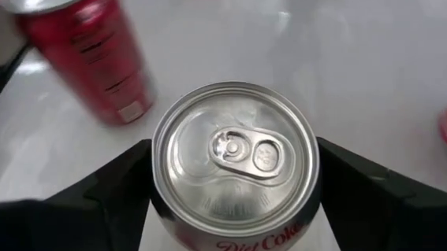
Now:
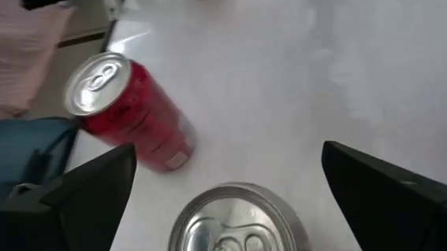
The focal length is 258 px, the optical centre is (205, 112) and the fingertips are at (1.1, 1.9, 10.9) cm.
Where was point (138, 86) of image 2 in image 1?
out of view
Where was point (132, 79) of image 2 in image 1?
out of view
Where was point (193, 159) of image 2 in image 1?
[149, 117]
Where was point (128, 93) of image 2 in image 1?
[91, 0]
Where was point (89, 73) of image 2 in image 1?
out of view
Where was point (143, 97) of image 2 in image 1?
[107, 14]
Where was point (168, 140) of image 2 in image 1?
[126, 82]
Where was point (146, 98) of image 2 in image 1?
[110, 17]
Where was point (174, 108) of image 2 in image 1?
[138, 49]
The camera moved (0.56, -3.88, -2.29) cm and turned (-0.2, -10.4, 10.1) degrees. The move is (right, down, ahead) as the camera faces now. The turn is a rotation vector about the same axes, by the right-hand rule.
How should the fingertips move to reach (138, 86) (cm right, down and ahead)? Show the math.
In image 1: out of view, so can't triangulate
Estimated depth ≈ 17.4 cm
Right of the camera = (x − centre x) × depth ÷ focal length = (138 − 205) × 17.4 ÷ 258 = -4.5 cm
Down from the camera = (y − centre y) × depth ÷ focal length = (86 − 112) × 17.4 ÷ 258 = -1.8 cm
From the fingertips = (right, down, depth) − fingertips = (-4.5, -1.8, 17.4) − (1.1, 1.9, 10.9) = (-5.6, -3.7, 6.5) cm
Is that point where the fingertips would close? no
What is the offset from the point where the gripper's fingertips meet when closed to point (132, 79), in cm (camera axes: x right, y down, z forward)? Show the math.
In image 1: out of view, so can't triangulate
Estimated depth ≈ 17.3 cm
Right of the camera = (x − centre x) × depth ÷ focal length = (132 − 205) × 17.3 ÷ 258 = -4.9 cm
Down from the camera = (y − centre y) × depth ÷ focal length = (79 − 112) × 17.3 ÷ 258 = -2.2 cm
From the fingertips = (right, down, depth) − fingertips = (-4.9, -2.2, 17.3) − (1.1, 1.9, 10.9) = (-6.0, -4.1, 6.4) cm
Is that point where the fingertips would close? no
